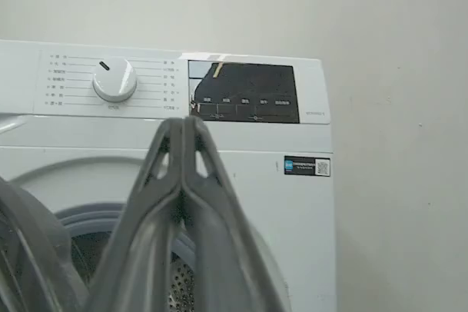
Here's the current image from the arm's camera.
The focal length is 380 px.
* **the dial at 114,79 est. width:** 2.2 inches
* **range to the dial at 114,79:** 19.2 inches
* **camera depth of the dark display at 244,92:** 20.2 inches
